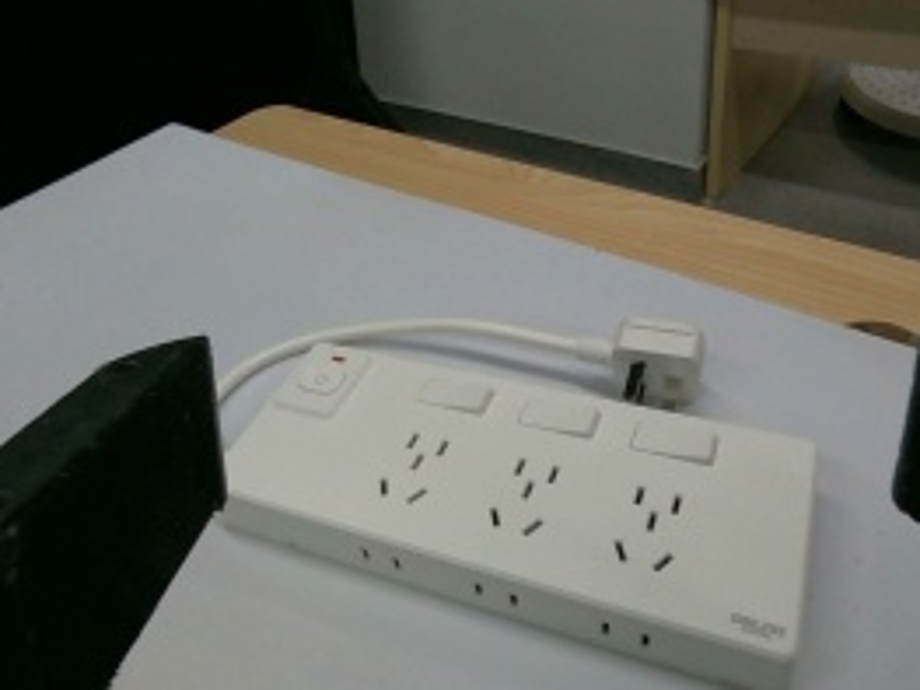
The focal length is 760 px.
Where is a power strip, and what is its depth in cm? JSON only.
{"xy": [603, 516], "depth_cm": 25.5}
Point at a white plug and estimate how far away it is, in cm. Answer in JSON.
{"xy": [659, 345], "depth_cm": 30.6}
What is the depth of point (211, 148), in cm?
58.3
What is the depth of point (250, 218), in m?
0.490
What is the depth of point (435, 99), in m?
1.839
